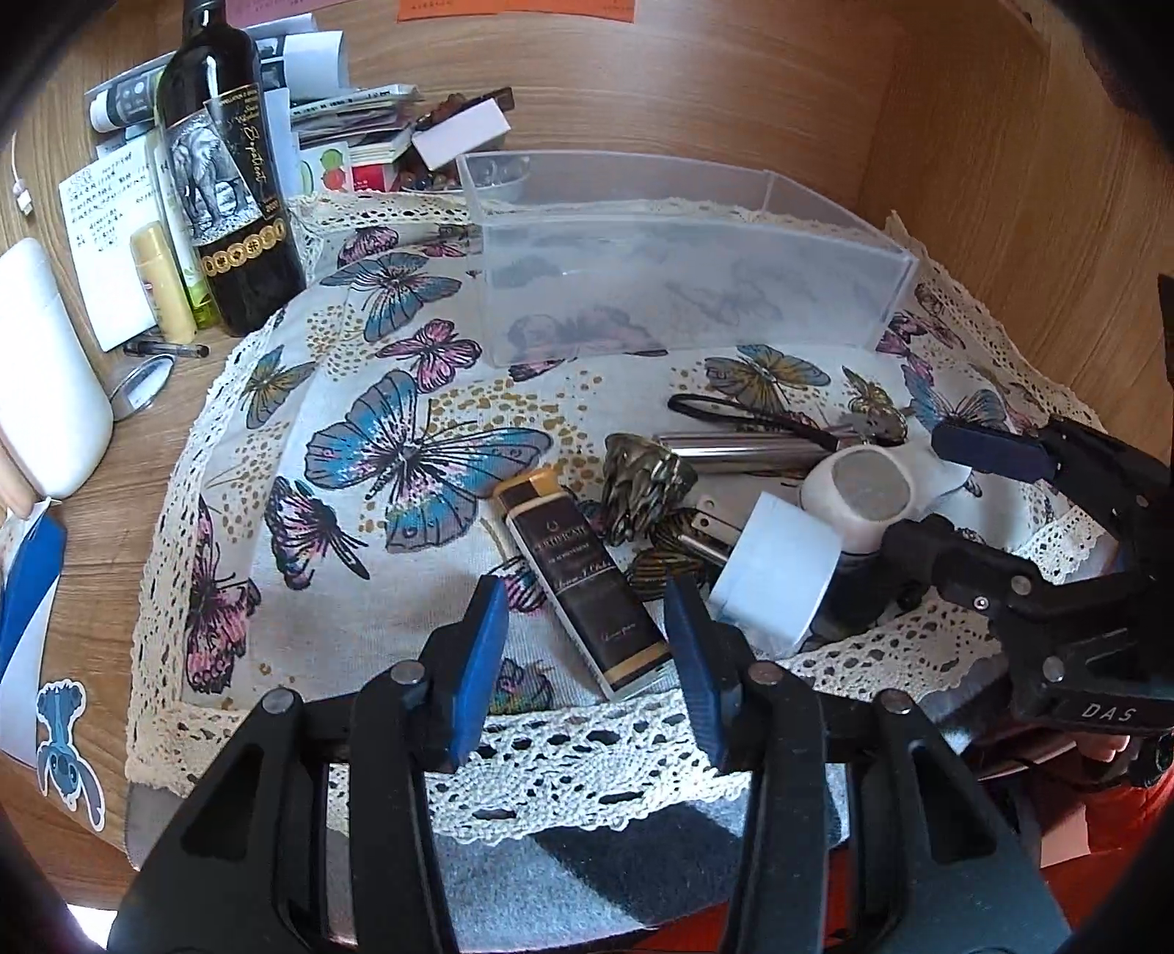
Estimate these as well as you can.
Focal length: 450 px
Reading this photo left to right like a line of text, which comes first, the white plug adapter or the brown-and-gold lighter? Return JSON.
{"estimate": "the brown-and-gold lighter"}
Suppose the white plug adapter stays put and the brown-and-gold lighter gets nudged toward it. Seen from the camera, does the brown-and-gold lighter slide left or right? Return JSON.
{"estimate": "right"}
